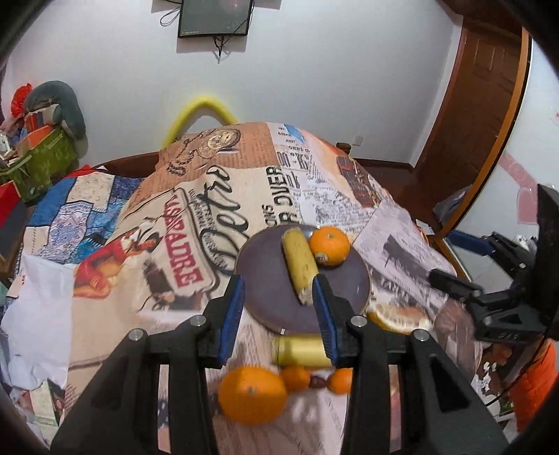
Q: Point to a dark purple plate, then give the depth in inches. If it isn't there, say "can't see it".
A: (265,280), 11.3 inches
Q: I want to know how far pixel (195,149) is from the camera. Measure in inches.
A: The depth is 21.1 inches.
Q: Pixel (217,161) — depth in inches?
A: It's 18.4 inches away.
